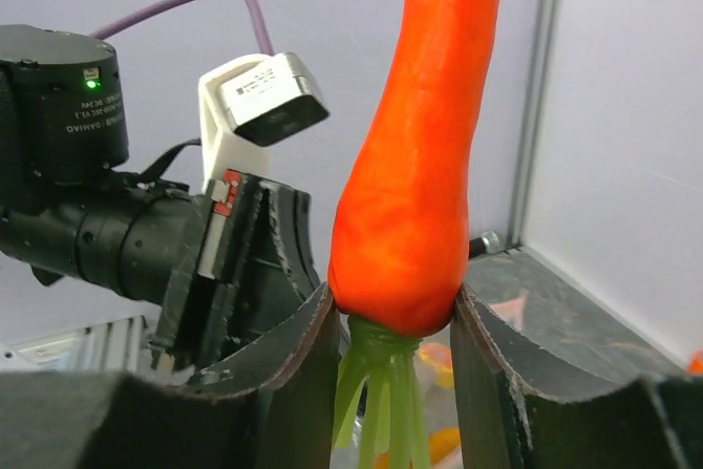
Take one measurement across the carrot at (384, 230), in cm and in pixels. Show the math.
True span ≈ 3.6 cm
Edge pixels: (335, 224), (467, 240)
Span in the image = √((467 - 335)² + (240 - 224)²) = 133 px
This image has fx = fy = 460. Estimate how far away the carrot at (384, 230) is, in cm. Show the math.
Depth = focal length × true span / span in the image = 460 × 3.6 / 133 = 12.5 cm
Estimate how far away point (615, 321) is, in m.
0.723
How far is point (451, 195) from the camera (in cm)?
12.0
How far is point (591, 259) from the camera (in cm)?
79.8
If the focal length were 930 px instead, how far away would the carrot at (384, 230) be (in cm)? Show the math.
Depth = focal length × true span / span in the image = 930 × 3.6 / 133 = 25.2 cm
